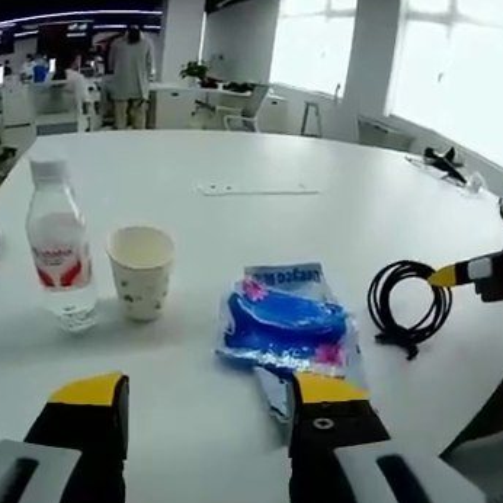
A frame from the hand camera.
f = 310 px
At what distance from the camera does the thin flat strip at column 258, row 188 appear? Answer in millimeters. 669 mm.
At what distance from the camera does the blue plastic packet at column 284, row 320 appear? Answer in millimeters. 306 mm.
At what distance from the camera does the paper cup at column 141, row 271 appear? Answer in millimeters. 265 mm.
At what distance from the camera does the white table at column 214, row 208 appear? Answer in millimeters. 561 mm.
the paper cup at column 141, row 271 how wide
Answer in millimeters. About 52 mm.
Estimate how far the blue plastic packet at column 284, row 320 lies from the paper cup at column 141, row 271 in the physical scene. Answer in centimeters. Around 15.4 cm, point to point.
